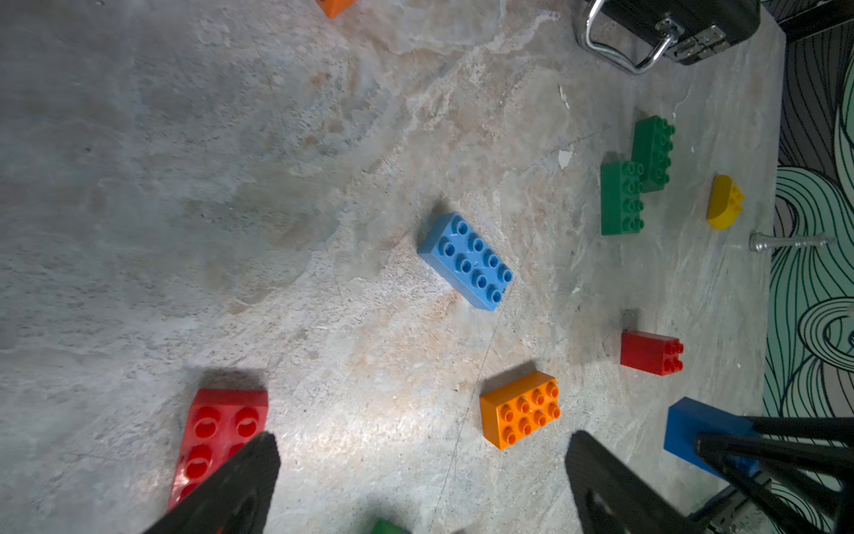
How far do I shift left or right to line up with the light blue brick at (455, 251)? That's 0.8 inches right.
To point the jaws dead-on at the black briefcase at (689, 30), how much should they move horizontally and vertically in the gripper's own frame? It's 10.3 inches right and 6.0 inches up in the gripper's frame.
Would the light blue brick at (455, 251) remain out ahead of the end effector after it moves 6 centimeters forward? Yes
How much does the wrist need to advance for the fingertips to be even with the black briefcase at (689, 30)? About 11.7 inches.
